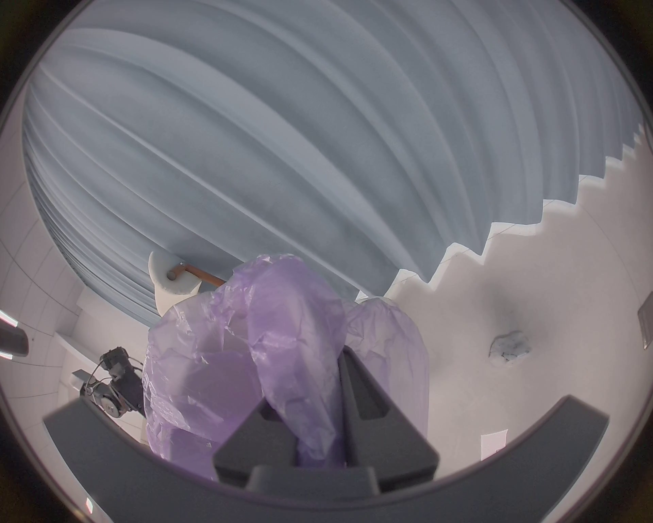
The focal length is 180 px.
1. Estimate the true distance between the spot at pixel (429, 296) and the spot at pixel (347, 268). No need to be exact.
~306 millimetres
2. What is the true 3D distance from the spot at pixel (409, 128) to the spot at pixel (356, 112)? No need to be exact.
~109 millimetres
3. Let me know how far beyond the spot at pixel (356, 112) the spot at pixel (303, 178) sits along the viewing direction. No need to be exact.
~129 millimetres
4. If you measured straight from the spot at pixel (246, 219) to the spot at pixel (188, 160) with a ruler, what would you get? No need to be exact.
~233 millimetres
5. Work out how far the spot at pixel (188, 160) is from the camera's viewpoint. No need to be exact.
~296 millimetres
6. Do you think the spot at pixel (429, 296) or the spot at pixel (409, 128) is closer to the camera?
the spot at pixel (409, 128)
